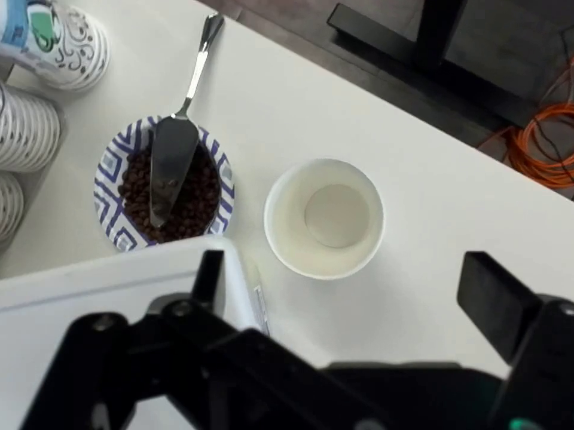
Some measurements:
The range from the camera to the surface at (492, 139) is 117.2 cm.
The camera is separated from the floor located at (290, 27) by 127.9 cm.
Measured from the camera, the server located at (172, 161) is 41.3 cm away.
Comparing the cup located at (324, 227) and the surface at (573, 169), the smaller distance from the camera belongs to the cup located at (324, 227).
